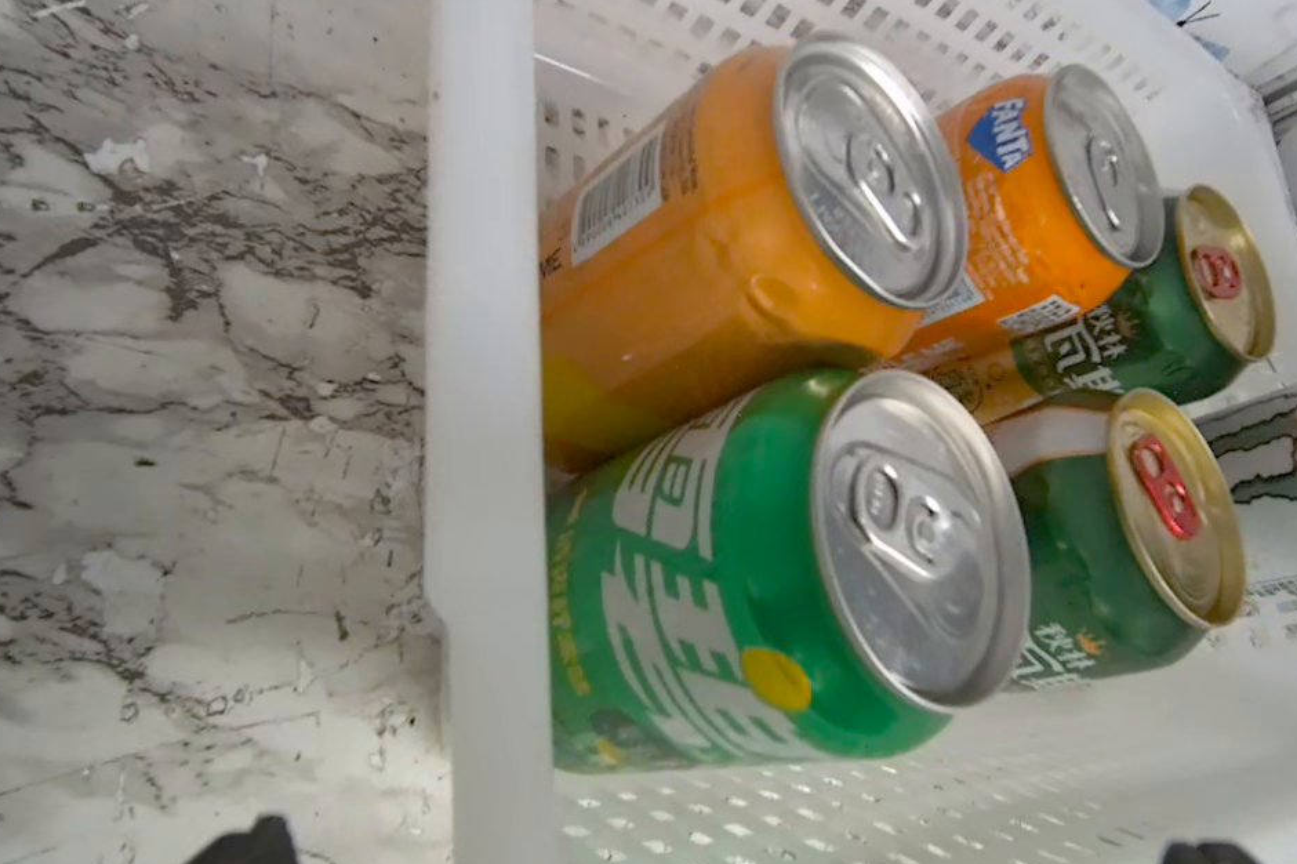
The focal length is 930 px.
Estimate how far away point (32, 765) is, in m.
0.17
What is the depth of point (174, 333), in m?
0.20
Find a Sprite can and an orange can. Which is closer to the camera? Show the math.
Sprite can: at (787, 566), depth: about 14.1 cm
Orange can: at (1045, 135), depth: about 23.2 cm
Comparison: 14.1 < 23.2
Answer: Sprite can
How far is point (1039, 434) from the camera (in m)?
0.22
